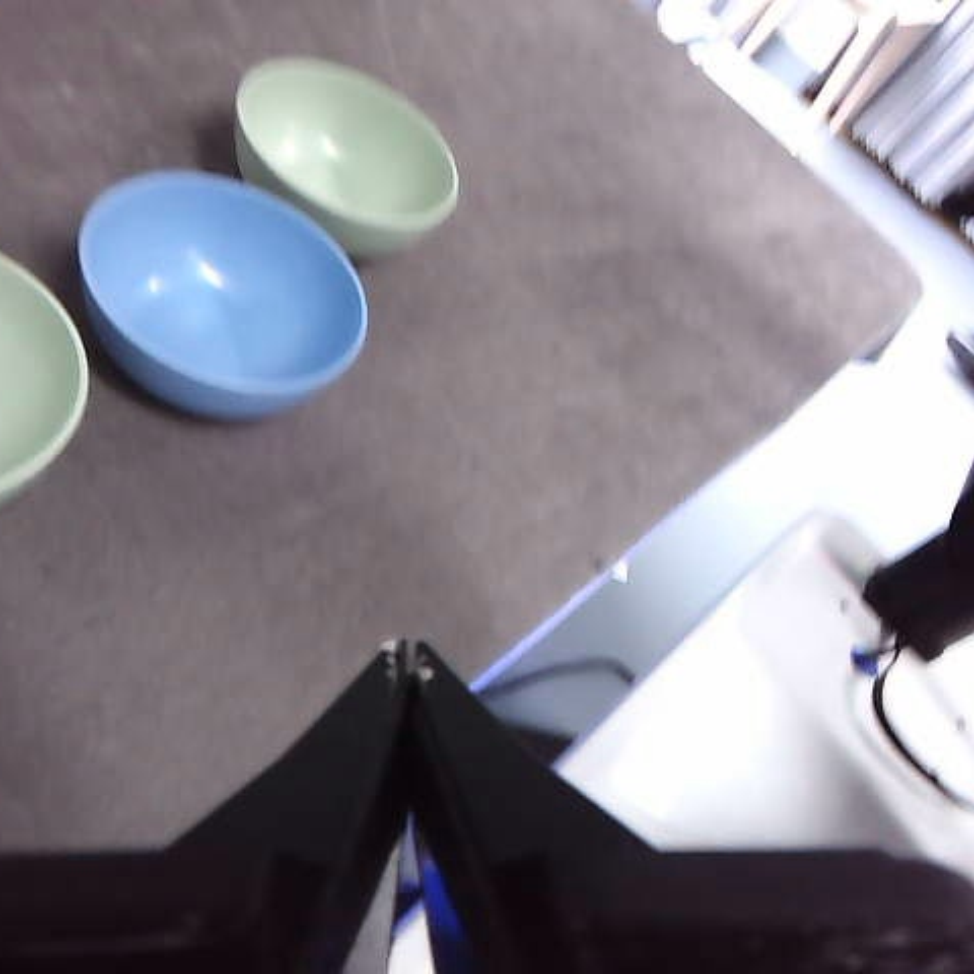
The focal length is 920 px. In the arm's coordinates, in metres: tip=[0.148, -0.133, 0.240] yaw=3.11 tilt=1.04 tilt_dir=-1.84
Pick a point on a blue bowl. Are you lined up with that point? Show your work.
Blue bowl: pixel (226, 303)
Spot straight below the gripper: (140, 967)
Error right in the picture: about -0.009 m (measured parallel to the ground, though from here the point appears right of the landing spot)
Error up in the picture: about 0.313 m
Picture right, in the arm's axes = (cos(yaw), sin(yaw)) = (cos(3.11), sin(3.11)) = (-1.000, 0.032)
Picture up, in the arm's axes = (-sin(yaw), cos(yaw)) = (-0.032, -1.000)
Move = error right * picture right + error up * picture up = -0.009 * (-1.000, 0.032) + 0.313 * (-0.032, -1.000) = (-0.001, -0.313) m
New position = tip + move = (0.148, -0.133) + (-0.001, -0.313) = (0.147, -0.446) m
Length of the move = sqrt((-0.001)^2 + (-0.313)^2) = 0.313 m
Lined up (within 0.02 m)? 0.313 >= 0.02, so no
